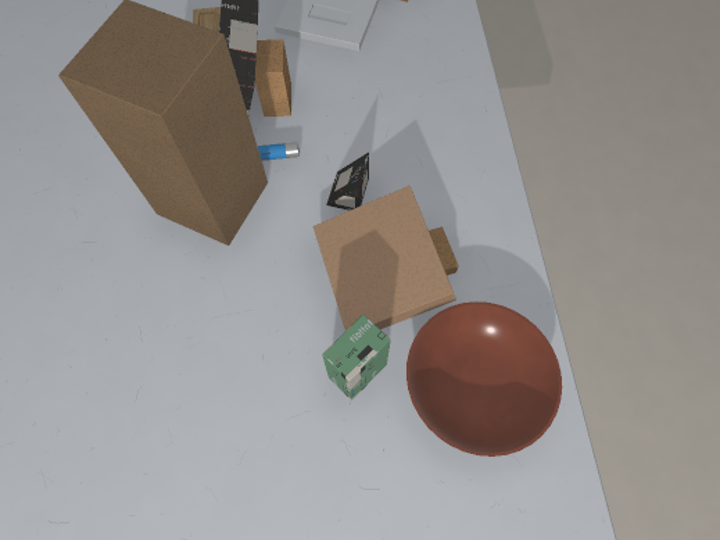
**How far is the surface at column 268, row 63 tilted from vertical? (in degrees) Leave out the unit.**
90

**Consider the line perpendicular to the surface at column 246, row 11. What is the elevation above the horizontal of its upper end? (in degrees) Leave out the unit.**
72

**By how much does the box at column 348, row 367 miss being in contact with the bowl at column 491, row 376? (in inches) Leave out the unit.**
0.7

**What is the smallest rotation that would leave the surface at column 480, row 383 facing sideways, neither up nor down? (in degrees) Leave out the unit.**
90

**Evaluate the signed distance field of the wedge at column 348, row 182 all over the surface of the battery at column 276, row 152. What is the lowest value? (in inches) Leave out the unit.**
2.0

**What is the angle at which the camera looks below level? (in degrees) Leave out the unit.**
67

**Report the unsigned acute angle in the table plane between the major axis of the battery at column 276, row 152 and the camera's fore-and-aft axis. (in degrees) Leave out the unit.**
85

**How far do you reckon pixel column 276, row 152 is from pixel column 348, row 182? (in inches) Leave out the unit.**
4.2

